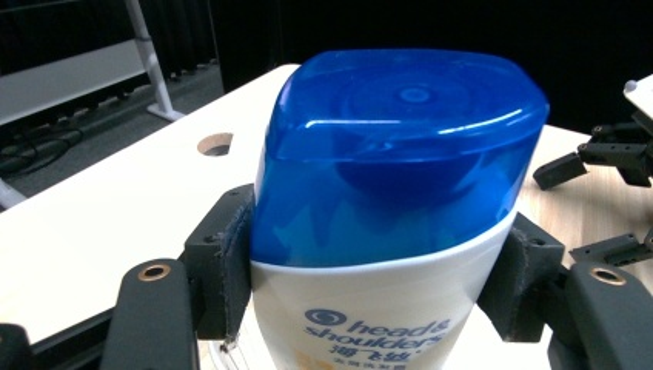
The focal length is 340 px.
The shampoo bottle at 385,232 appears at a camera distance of 6 cm.
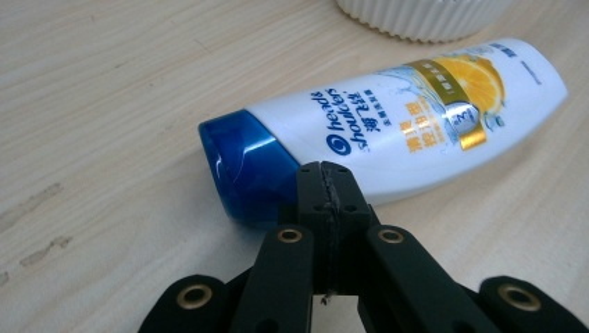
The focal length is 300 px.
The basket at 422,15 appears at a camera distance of 18 cm.
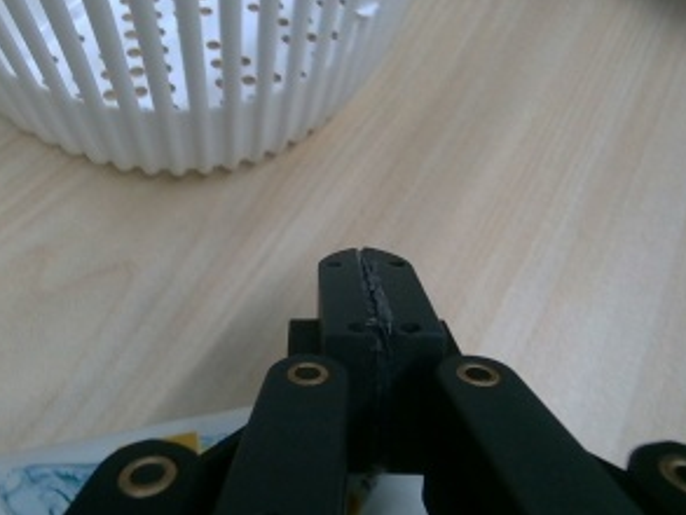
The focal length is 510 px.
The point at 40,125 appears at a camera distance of 13 cm.
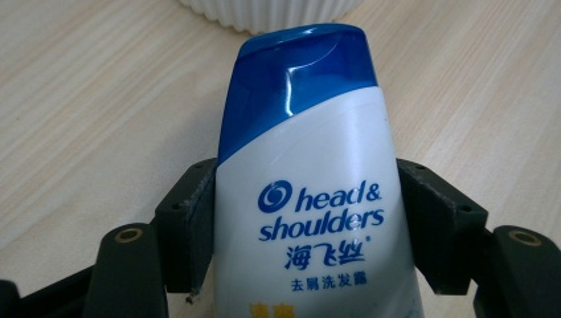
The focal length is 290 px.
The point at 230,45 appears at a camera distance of 14 cm.
